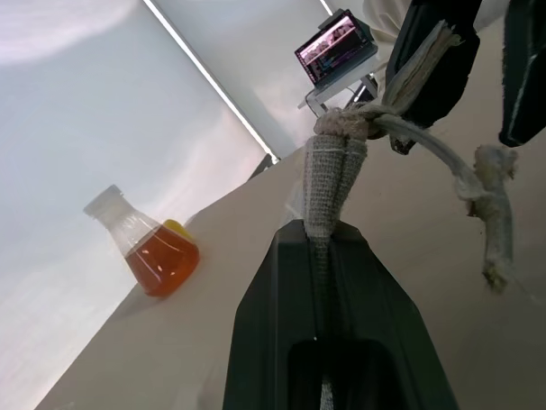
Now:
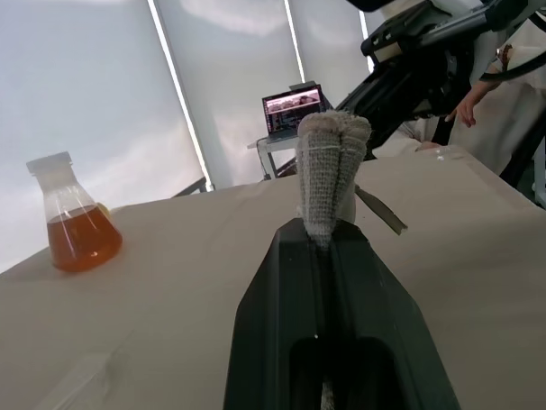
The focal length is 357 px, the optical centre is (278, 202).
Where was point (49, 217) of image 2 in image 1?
[124, 252]
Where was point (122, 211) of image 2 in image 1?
[196, 218]
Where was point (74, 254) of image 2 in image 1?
[159, 278]
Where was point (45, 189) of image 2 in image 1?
[109, 228]
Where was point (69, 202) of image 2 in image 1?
[135, 231]
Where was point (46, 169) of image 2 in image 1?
[102, 208]
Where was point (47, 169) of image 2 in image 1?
[103, 208]
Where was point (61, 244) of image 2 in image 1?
[144, 273]
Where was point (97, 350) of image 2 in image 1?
[192, 380]
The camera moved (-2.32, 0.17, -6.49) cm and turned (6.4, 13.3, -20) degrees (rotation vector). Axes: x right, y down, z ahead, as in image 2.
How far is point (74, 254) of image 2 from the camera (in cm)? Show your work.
Match in image 1: (159, 278)
Lens distortion: small
With the camera's turn undone = (159, 278) rotated by (-6.4, -13.3, 20) degrees = (24, 264)
Shift in x = 24 - 74 = -50 px
Pixels from centre = 24 - 278 = -254 px
Depth = (focal length * move right - pixels from centre * move ahead) / shift = (357 * (-2.32) - (-254) * (-6.49)) / (-50) = (-828.24 - 1648.46) / (-50) = -2476.7 / (-50) = 49.5 cm
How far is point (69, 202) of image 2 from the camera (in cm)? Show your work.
Match in image 1: (135, 231)
Lens distortion: small
With the camera's turn undone = (135, 231) rotated by (-6.4, -13.3, 20) degrees = (18, 203)
Shift in x = 18 - 69 = -51 px
Pixels from centre = 18 - 278 = -260 px
Depth = (focal length * move right - pixels from centre * move ahead) / shift = (357 * (-2.32) - (-260) * (-6.49)) / (-51) = (-828.24 - 1687.4) / (-51) = -2515.64 / (-51) = 49.3 cm
